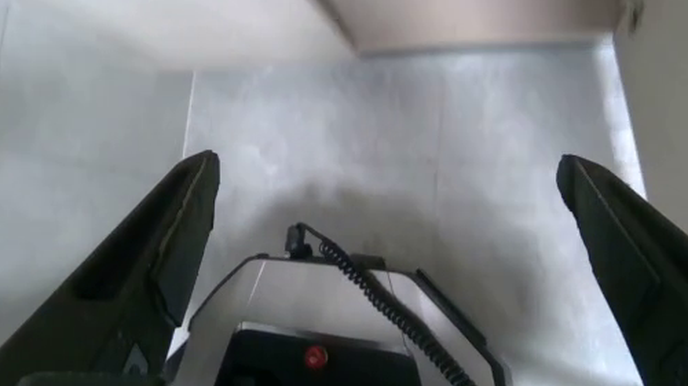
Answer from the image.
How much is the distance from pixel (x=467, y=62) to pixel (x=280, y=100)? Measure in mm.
374 mm.
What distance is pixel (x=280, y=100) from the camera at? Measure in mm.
918 mm.
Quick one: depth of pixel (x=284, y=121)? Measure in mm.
913 mm.
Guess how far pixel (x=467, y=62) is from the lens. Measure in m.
0.781 m.
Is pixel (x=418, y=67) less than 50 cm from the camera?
No.
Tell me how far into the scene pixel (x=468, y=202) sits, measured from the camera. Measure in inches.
30.5 in.
